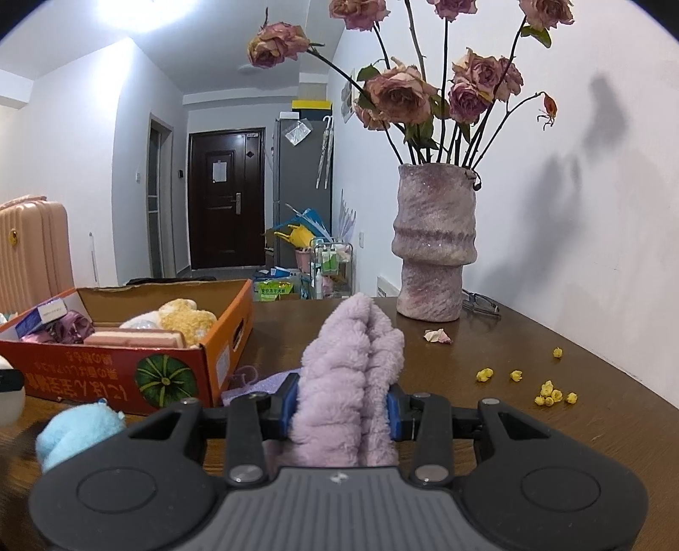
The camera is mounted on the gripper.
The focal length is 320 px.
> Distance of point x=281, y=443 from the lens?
3.7 inches
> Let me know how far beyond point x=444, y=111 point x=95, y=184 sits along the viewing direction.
68.0 inches
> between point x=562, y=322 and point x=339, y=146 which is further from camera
point x=339, y=146
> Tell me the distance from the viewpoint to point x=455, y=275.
18.6 inches
